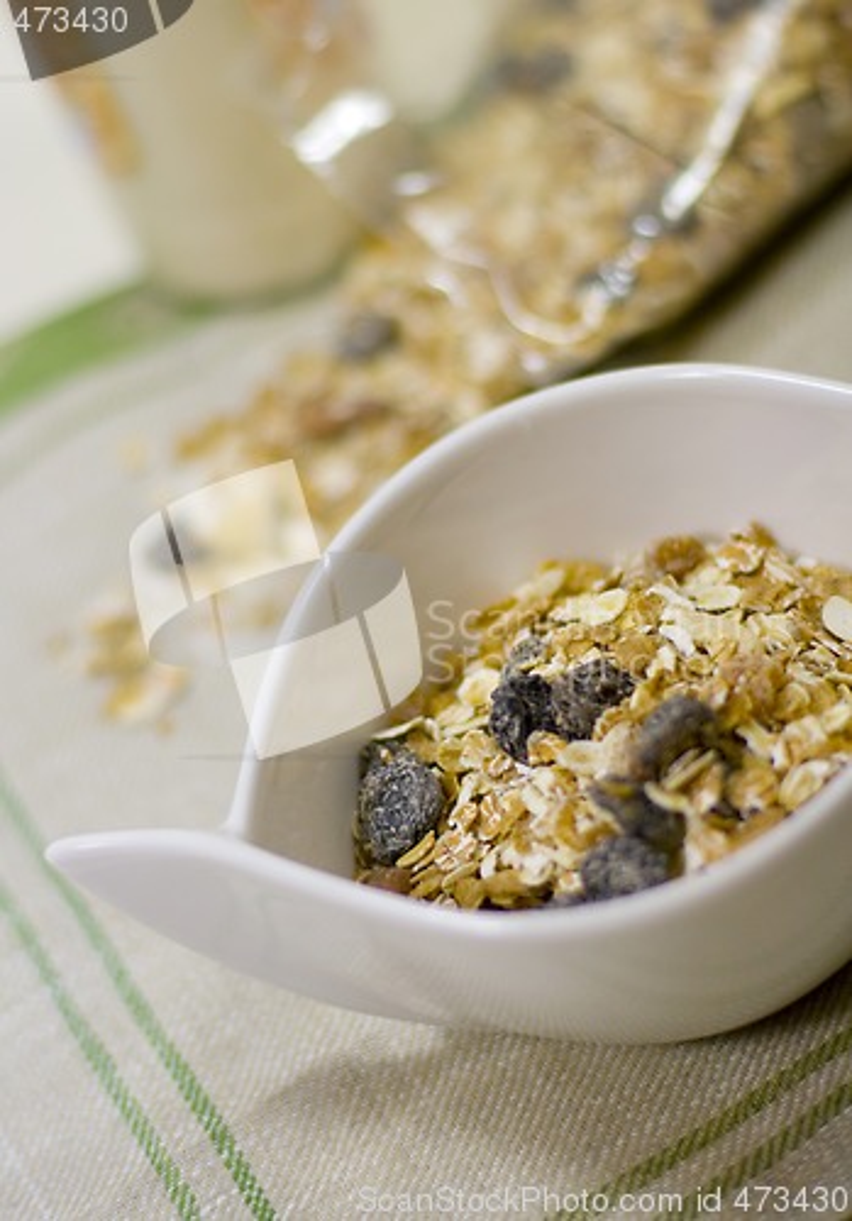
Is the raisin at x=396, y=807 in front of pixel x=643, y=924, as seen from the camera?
No.
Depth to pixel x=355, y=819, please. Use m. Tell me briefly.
Close to 0.293 meters.
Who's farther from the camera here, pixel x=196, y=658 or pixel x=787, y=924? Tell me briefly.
Pixel x=196, y=658 sits farther back.
